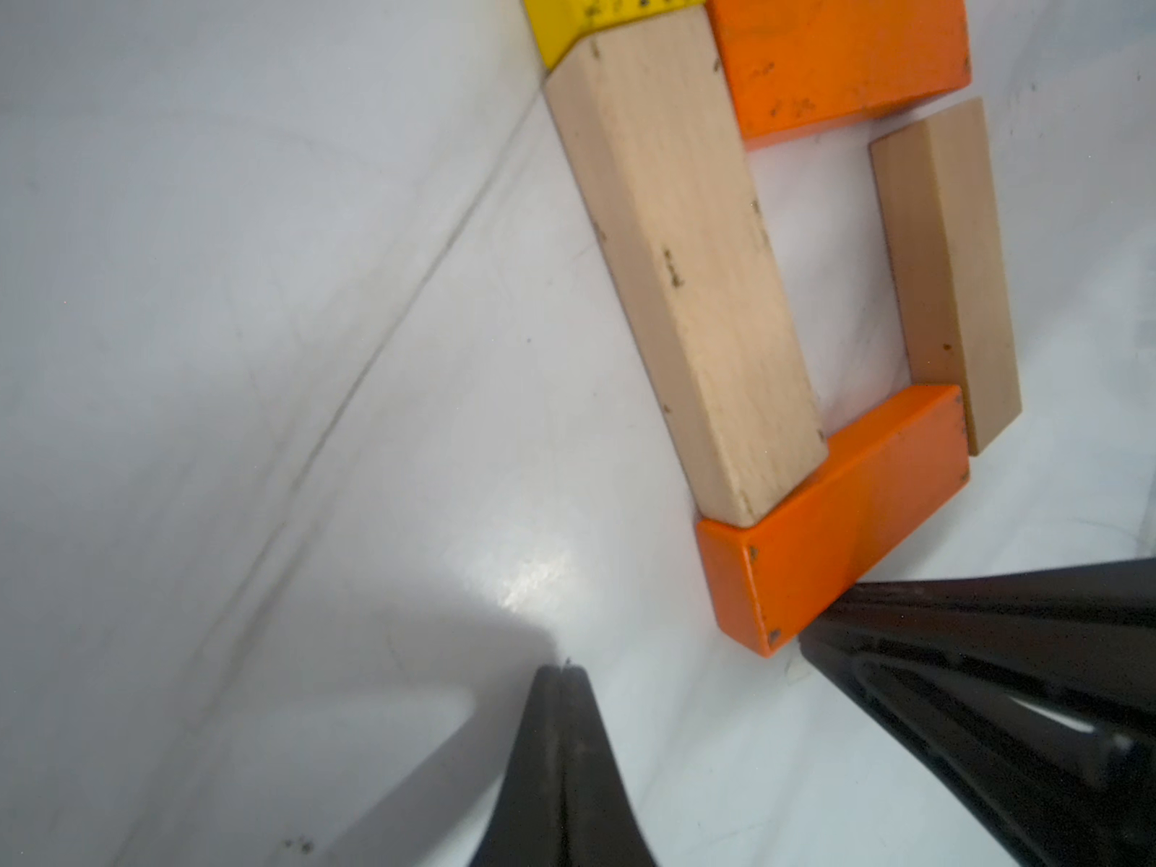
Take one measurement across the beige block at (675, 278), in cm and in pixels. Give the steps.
Physical size ≈ 3.1 cm
Endpoints: (619, 295), (771, 250)
Apparent size = √((771 − 619)² + (295 − 250)²) = 159 px
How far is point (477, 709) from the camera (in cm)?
9.0
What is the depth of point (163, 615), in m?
0.068
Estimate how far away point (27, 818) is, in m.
0.063
